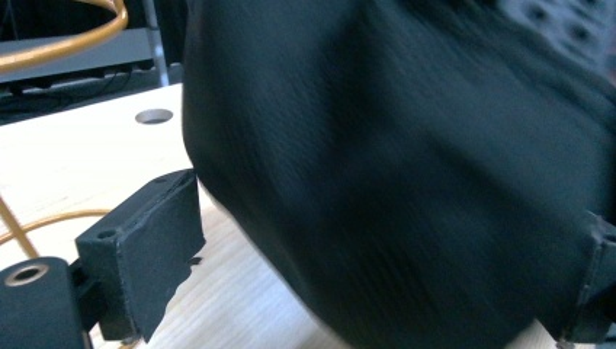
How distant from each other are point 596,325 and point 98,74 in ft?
7.640

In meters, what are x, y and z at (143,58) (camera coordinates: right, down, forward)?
(-0.867, -0.609, 1.644)

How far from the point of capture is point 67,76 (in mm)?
1803

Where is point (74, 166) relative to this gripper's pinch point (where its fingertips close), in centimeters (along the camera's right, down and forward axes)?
(-26.6, -1.7, 23.1)

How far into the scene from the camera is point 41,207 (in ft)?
0.961

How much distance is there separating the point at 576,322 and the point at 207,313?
217 mm

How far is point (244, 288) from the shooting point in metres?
0.243

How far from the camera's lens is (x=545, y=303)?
0.217 ft

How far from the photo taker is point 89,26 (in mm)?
1648

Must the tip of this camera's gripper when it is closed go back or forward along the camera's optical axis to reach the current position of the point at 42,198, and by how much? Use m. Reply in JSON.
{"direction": "forward", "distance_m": 0.189}

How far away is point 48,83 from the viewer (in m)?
1.745

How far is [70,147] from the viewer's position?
14.58 inches

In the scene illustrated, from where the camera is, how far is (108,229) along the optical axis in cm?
6.5

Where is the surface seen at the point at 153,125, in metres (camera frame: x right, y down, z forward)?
(-0.210, -0.066, 0.425)

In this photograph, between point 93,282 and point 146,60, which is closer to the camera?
point 93,282

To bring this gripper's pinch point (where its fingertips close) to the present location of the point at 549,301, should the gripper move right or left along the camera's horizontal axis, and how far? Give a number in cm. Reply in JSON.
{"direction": "right", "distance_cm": 4.1}

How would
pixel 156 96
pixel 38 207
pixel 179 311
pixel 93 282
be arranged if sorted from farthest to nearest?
pixel 156 96
pixel 38 207
pixel 179 311
pixel 93 282

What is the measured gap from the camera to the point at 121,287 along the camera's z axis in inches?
2.54

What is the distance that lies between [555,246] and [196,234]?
0.297 ft

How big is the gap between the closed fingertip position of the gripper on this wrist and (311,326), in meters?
0.149

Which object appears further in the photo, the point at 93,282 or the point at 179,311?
the point at 179,311

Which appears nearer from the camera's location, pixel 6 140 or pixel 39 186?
pixel 39 186

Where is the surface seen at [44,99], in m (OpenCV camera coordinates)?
(-1.409, -0.402, 1.669)

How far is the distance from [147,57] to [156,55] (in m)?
0.065

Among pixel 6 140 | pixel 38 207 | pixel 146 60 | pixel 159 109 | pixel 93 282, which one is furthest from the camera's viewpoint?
pixel 146 60
